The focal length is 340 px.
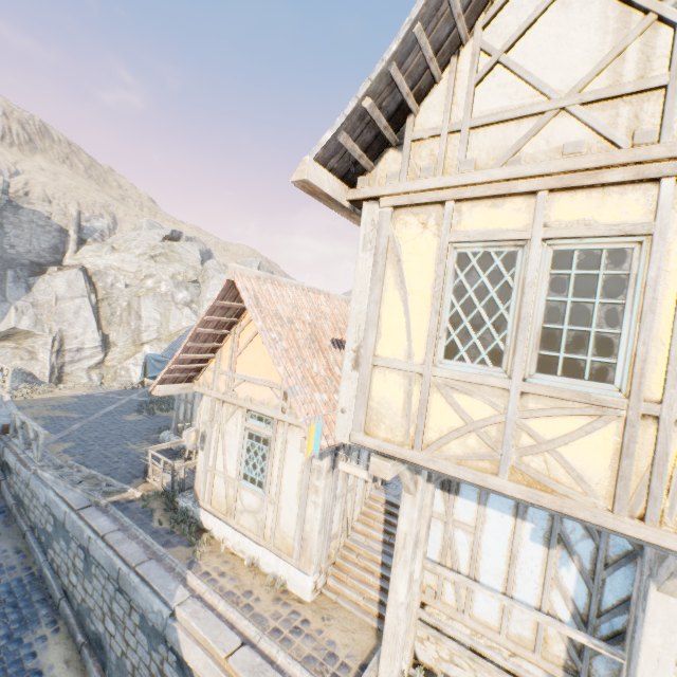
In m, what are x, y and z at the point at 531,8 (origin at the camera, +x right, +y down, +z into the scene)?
(1.88, -3.21, 3.30)

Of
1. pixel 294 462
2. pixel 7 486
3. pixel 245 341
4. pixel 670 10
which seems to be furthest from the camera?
pixel 7 486

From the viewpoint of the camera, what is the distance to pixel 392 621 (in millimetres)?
4902

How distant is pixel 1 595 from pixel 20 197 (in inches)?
1504

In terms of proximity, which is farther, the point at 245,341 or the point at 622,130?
the point at 245,341

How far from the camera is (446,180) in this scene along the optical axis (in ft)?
11.8

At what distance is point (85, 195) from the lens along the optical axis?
68000 millimetres

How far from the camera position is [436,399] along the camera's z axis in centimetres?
366

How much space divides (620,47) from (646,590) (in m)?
5.18

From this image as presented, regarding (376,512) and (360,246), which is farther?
(376,512)

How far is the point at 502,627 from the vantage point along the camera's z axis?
5.03 meters

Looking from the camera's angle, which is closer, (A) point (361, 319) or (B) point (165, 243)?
(A) point (361, 319)

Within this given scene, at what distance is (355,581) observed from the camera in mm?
6895

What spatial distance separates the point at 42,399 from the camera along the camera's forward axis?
17.3 meters

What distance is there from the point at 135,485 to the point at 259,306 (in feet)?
24.9

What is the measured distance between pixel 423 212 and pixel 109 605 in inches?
389

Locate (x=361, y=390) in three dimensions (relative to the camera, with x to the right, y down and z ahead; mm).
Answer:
(276, 636, 4113)

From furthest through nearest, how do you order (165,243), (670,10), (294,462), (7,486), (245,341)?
(165,243), (7,486), (245,341), (294,462), (670,10)

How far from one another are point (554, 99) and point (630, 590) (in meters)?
5.80

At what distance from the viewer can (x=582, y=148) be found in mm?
2961

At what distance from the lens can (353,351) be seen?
4.26 m

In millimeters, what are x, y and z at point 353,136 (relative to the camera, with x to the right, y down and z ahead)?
(169, -2223, 3734)

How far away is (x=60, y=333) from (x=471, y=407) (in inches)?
1596
